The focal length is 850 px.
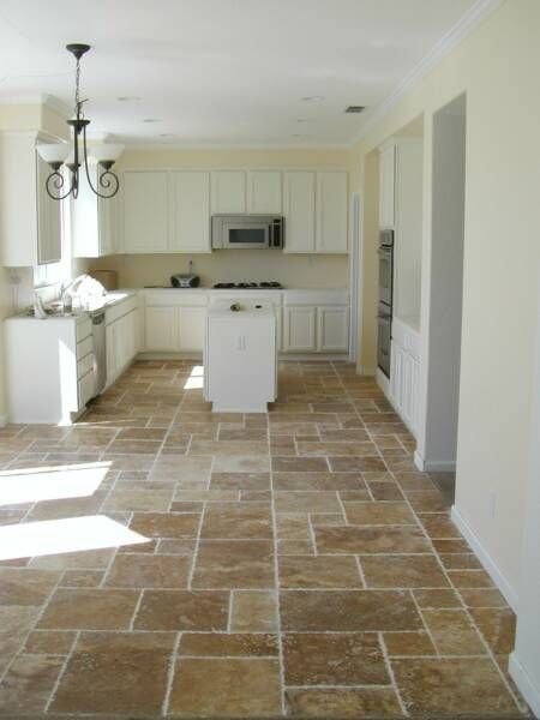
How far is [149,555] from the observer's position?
14.1ft

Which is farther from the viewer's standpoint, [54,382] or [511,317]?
[54,382]

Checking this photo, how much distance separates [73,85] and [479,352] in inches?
147

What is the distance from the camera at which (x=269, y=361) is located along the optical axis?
7.72 m

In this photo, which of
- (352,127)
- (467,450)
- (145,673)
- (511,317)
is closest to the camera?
(145,673)

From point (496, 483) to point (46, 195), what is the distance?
469cm

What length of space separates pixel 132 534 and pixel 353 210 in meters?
6.49

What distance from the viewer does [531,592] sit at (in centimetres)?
296

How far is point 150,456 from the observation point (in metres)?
6.18

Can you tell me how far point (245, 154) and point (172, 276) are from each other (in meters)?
1.78

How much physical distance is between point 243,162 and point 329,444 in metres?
5.04

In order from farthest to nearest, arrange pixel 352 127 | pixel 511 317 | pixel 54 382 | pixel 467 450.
1. pixel 352 127
2. pixel 54 382
3. pixel 467 450
4. pixel 511 317

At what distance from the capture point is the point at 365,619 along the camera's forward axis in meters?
3.60

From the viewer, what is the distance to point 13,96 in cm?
658

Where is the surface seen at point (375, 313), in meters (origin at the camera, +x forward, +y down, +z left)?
(9.49, -0.52, -1.18)

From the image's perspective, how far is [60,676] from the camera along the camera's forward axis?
10.3 feet

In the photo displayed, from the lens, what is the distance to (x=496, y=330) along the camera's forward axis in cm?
397

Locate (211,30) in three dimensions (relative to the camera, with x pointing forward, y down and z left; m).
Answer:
(4.55, -1.77, 0.31)

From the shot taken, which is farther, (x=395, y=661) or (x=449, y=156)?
(x=449, y=156)

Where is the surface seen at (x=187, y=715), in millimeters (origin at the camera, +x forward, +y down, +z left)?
(2881, 1209, 279)

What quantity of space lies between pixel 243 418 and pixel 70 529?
2932 millimetres

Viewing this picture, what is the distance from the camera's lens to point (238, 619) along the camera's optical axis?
3.60 m

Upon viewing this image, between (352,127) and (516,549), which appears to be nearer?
(516,549)
